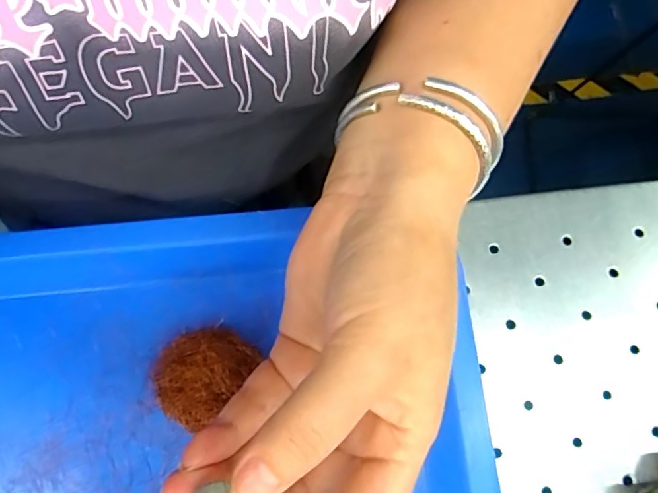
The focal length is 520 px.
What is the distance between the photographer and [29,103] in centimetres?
18.3

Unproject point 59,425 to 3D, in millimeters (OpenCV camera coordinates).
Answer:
(-128, 85, 237)

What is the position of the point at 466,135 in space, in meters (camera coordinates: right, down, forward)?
(0.049, -0.039, 0.189)

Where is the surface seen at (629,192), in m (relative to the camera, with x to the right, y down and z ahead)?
(0.161, -0.029, 0.288)

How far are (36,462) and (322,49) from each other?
221 mm

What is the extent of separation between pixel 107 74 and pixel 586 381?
254mm

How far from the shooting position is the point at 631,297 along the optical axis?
10.76 inches

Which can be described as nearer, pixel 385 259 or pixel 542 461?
pixel 385 259

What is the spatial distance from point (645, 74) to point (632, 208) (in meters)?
1.018

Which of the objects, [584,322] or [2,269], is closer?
[2,269]

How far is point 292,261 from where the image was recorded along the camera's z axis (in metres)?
0.198

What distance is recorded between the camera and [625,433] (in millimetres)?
256

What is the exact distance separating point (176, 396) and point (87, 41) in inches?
5.96

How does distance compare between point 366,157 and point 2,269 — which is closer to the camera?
point 366,157

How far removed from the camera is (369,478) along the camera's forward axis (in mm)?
162

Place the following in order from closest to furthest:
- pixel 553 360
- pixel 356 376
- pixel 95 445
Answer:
pixel 356 376
pixel 95 445
pixel 553 360

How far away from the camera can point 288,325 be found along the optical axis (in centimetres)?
19.8

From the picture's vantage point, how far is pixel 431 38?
0.210m

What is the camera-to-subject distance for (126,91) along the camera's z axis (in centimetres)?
18.8

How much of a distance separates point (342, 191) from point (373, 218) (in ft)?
0.077

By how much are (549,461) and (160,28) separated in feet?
0.821

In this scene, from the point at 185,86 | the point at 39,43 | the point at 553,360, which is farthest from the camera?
the point at 553,360

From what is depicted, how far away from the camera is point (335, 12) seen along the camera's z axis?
0.600 feet
